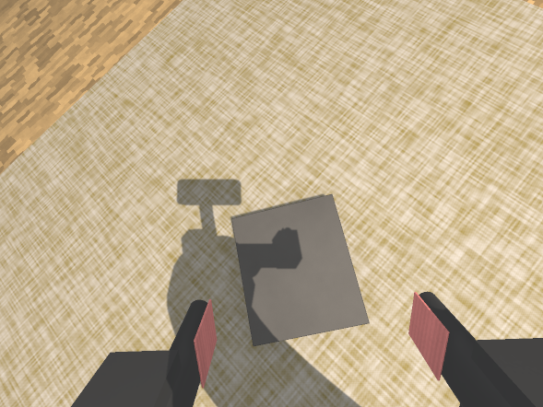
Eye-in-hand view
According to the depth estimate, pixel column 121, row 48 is 1588 millimeters from the camera.
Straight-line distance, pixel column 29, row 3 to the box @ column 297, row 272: 2768 millimeters.
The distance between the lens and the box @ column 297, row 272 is 265 millimeters.
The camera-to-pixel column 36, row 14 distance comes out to 1804 millimeters.
